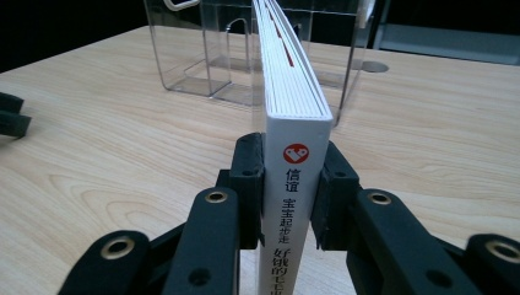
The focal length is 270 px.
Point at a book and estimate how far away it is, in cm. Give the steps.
Position in the image: (298, 114)
Opposite edges: (264, 147), (326, 146)
Size in pixels = √((326 − 264)² + (147 − 146)²) = 62 px
Actual size ≈ 1.7 cm
Distance from the camera = focal length × actual size / size in pixels = 270 × 1.7 / 62 = 7.4 cm
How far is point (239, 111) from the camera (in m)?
0.320
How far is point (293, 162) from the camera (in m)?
0.075
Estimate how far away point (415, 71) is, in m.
0.401
